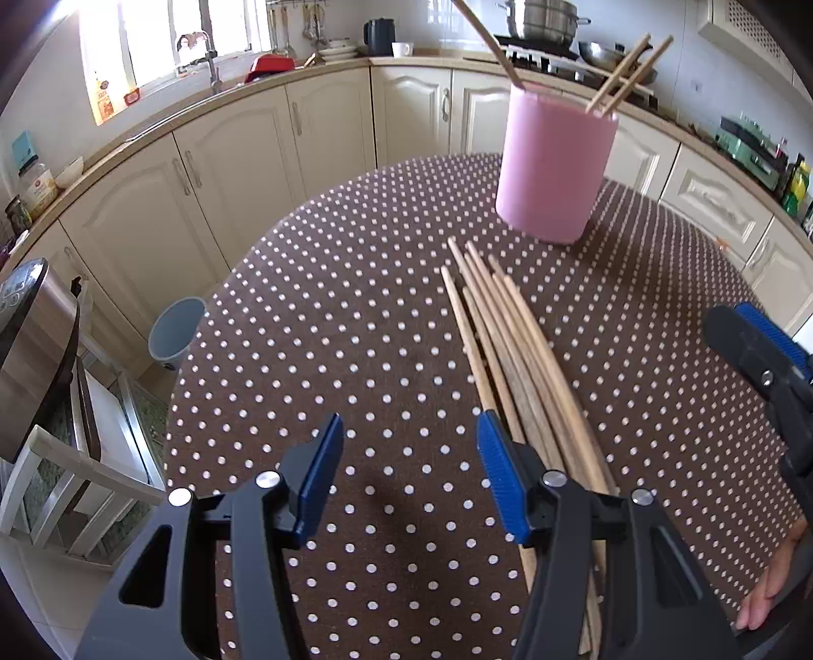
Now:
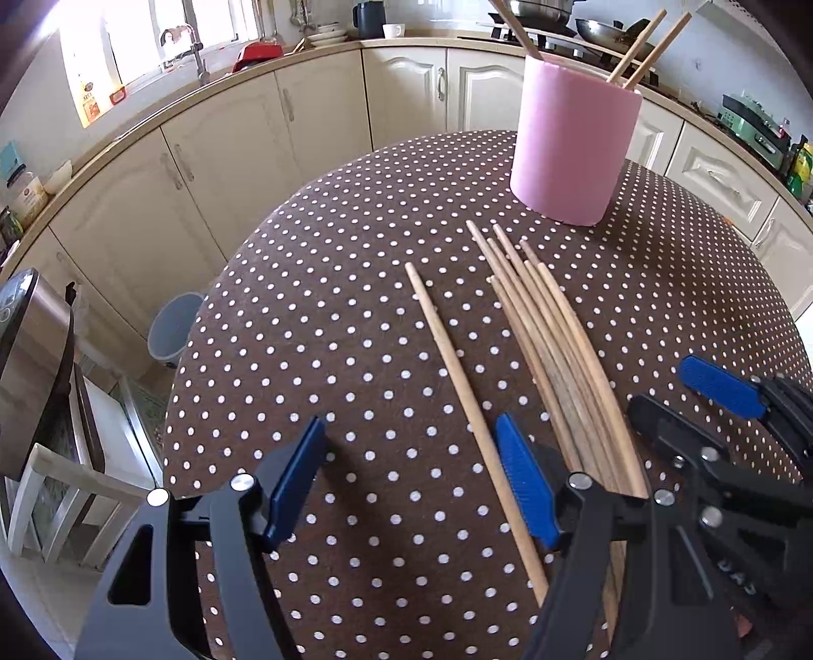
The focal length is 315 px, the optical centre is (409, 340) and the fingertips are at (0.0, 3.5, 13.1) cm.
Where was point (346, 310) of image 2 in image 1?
[339, 311]
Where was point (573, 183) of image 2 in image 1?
[549, 203]
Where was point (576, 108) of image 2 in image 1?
[554, 135]
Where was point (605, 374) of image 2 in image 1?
[563, 375]
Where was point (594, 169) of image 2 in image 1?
[572, 191]
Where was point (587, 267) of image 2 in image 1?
[560, 281]
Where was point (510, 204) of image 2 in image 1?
[493, 223]
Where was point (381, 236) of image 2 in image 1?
[373, 249]
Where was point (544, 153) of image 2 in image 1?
[525, 176]
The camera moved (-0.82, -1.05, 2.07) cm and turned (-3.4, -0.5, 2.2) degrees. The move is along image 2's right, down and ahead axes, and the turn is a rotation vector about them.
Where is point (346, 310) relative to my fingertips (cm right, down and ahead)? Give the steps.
Same point in image 1: (339, 311)
Lens distortion: small
With the camera's turn undone = (339, 311) rotated by (3.4, 0.5, -2.2) degrees = (340, 295)
Disparity in y = 295 - 310 = -15 px
Pixels from centre = 295 - 340 = -45 px
Depth = (focal length * move down - pixels from centre * move ahead) / disparity = (315 * (-1.05) - (-45) * 2.07) / (-15) = (-330.75 - (-93.15)) / (-15) = -237.6 / (-15) = 15.8 cm
Right of the camera = (x - centre x) * depth / focal length = (346 - 409) * 15.8 / 315 = -3.2 cm
Down from the camera = (y - centre y) * depth / focal length = (310 - 340) * 15.8 / 315 = -1.5 cm
From the fingertips = (right, down, depth) - fingertips = (-3.2, -1.5, 15.8) - (0.0, 3.5, 13.1) = (-3.2, -5.0, 2.7) cm
Would the fingertips close on that exact spot? no
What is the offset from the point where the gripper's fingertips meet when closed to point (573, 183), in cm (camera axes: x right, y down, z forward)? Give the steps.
Same point in image 1: (549, 203)
Lens distortion: too large to triangulate
Depth ~ 16.5 cm
Right of the camera ~ 10.6 cm
Down from the camera ~ -10.3 cm
From the fingertips = (right, down, depth) - fingertips = (10.6, -10.3, 16.5) - (0.0, 3.5, 13.1) = (10.6, -13.8, 3.4) cm
Would the fingertips close on that exact spot? no
